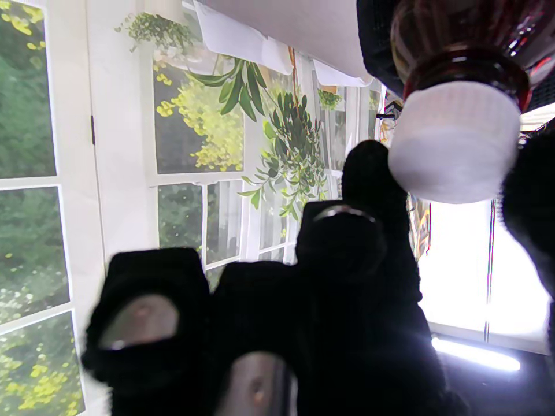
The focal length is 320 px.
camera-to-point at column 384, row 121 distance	1.31 metres
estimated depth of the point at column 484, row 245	2.69 metres
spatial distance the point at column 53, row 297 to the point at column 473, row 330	3.41 metres
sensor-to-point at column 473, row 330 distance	2.86 metres
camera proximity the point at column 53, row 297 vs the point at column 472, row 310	the point at column 53, row 297
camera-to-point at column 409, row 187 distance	0.09 metres
